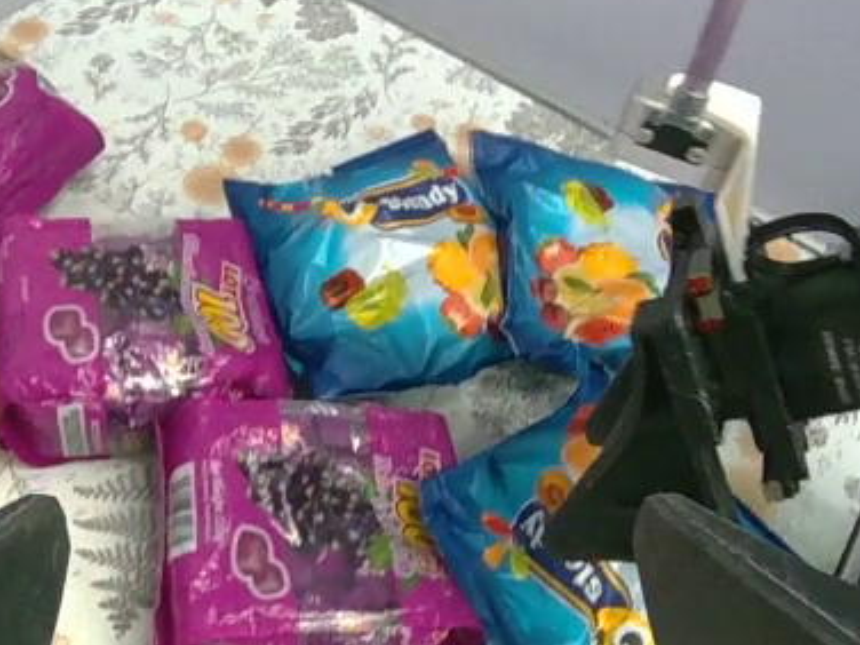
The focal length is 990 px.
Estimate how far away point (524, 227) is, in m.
0.632
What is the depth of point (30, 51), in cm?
73.6
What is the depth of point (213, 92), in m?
0.737
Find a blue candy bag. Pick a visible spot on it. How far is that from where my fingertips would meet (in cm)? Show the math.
Where the fingertips would meet: at (356, 505), depth ≈ 14.9 cm
Blue candy bag: at (376, 239), depth ≈ 59.7 cm
Ahead = object depth - fingertip depth = 59.7 - 14.9 = 44.8 cm
Right of the fingertips ≈ 0.5 cm
Down from the fingertips ≈ -10.5 cm
Straight-line distance = √(ahead² + right² + down²) = √(44.8² + 0.5² + (-10.5)²) = 46.0 cm
